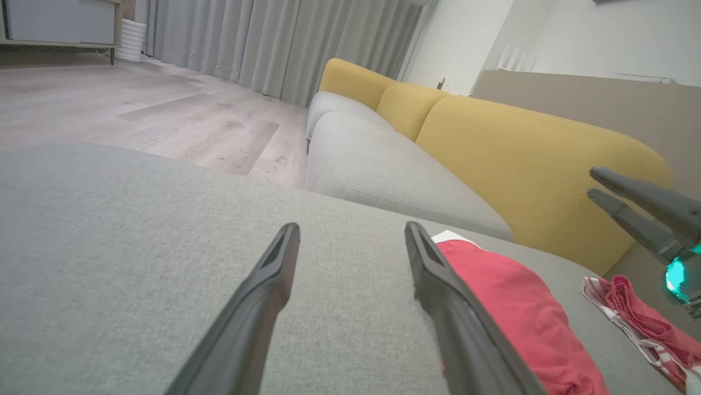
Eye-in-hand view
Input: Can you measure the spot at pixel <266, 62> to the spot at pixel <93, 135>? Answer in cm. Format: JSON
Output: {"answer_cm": 257.2}
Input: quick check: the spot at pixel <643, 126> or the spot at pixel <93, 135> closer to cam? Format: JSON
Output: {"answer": "spot at pixel <643, 126>"}
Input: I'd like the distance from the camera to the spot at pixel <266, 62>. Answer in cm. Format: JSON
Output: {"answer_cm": 319.4}
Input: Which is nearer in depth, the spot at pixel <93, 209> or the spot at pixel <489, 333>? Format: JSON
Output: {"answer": "spot at pixel <489, 333>"}
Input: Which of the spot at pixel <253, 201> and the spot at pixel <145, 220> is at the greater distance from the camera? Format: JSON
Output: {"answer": "spot at pixel <253, 201>"}
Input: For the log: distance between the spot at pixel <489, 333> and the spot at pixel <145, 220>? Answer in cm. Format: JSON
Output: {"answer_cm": 28.6}
